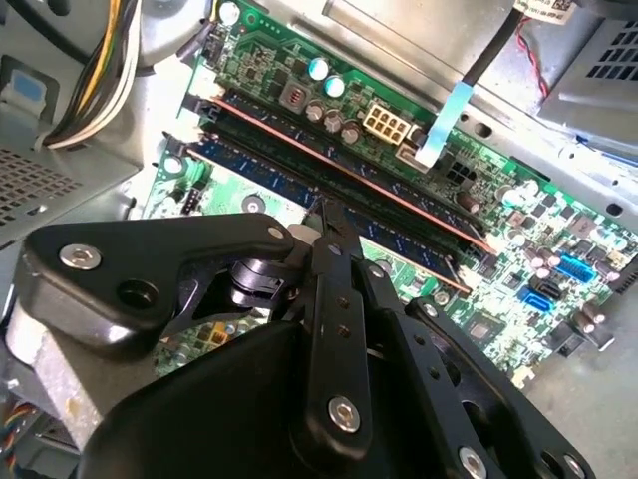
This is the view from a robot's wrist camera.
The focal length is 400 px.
Relative to the camera, the point at (332, 384) sits at a depth of 7 cm.
Relative to the camera, the point at (115, 113) sits at a depth of 18 cm.
Relative to the camera, the point at (494, 296) sits at a depth of 22 cm.
